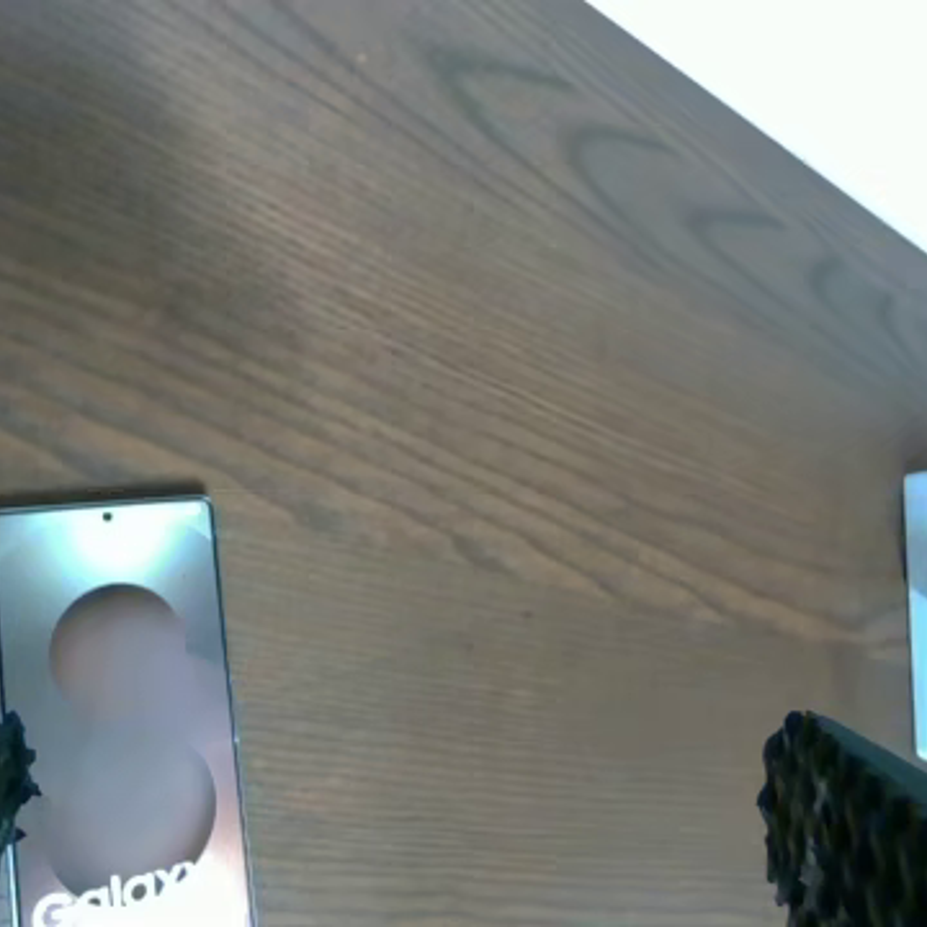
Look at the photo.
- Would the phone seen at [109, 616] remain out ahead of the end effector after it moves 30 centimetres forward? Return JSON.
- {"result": false}
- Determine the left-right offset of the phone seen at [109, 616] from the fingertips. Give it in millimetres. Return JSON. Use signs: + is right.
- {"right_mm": -99}
